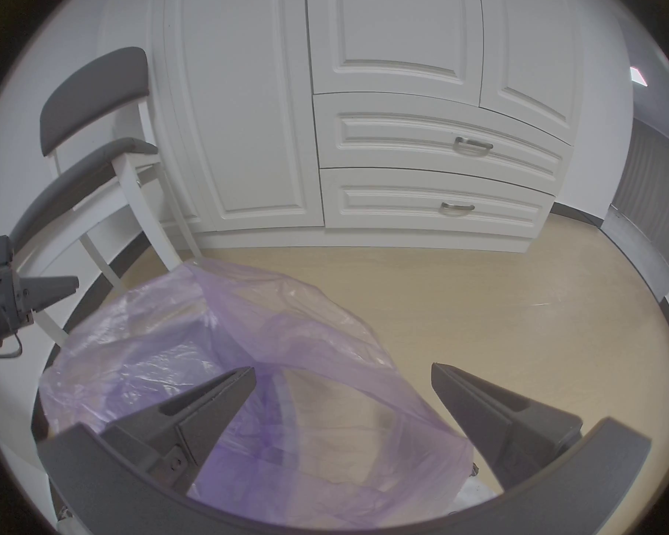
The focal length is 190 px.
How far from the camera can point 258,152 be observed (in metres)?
0.447

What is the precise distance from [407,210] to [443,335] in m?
0.353

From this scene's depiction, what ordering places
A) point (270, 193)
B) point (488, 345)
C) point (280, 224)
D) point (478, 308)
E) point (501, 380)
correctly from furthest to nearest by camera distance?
point (280, 224), point (270, 193), point (478, 308), point (488, 345), point (501, 380)

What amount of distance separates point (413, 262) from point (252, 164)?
0.555 m

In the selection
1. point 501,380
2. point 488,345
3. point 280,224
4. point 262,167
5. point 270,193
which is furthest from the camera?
point 280,224

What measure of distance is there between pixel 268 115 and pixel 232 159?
0.526 ft

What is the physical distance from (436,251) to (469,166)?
0.291 metres

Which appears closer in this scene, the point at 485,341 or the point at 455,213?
the point at 485,341

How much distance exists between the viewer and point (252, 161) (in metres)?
0.464

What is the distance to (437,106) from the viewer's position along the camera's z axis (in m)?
0.330

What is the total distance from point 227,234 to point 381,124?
604mm

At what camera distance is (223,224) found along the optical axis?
0.608m

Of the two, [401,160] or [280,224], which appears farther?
[280,224]

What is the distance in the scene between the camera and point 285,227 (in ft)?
2.009

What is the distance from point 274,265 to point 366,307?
12.85 inches

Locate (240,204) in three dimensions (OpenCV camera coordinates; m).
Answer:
(-0.296, -0.199, 0.557)

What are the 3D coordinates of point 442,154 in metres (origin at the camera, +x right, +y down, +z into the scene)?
(0.270, -0.288, 0.403)

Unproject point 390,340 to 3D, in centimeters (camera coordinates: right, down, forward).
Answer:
(12.1, 15.7, 38.6)

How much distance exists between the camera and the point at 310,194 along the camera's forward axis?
52.2 centimetres

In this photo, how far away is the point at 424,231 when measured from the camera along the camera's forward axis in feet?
1.885

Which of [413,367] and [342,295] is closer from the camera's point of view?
[413,367]

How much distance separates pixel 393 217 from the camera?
1.794 ft

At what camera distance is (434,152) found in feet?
1.325
